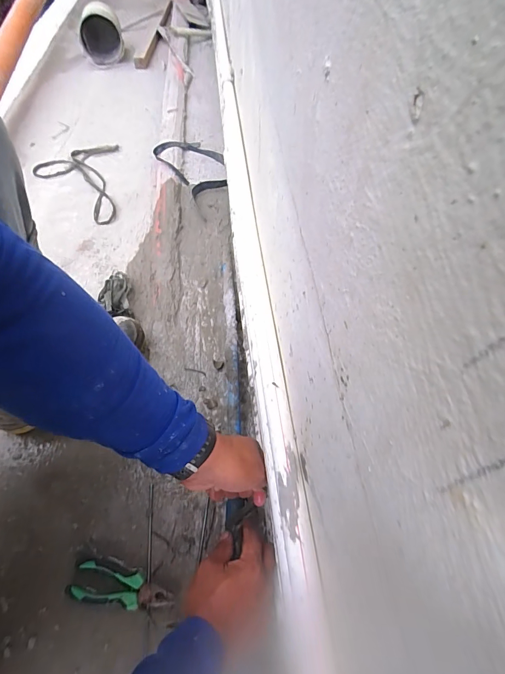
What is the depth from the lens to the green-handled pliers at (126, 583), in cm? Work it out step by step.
Edges: (68, 585), (173, 604)
Real size across the view ≈ 15.1 cm
Size in pixels = √((173 − 68)² + (604 − 585)²) = 107 px
Focal length ≈ 340 px
Depth = focal length × real size ÷ size in pixels = 340 × 15.1 ÷ 107 = 48.0 cm
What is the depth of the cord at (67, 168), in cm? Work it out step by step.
Edges: (33, 167), (115, 219)
Real size across the view ≈ 28.8 cm
Size in pixels = √((115 − 33)² + (219 − 167)²) = 97 px
Depth = focal length × real size ÷ size in pixels = 340 × 28.8 ÷ 97 = 100.9 cm
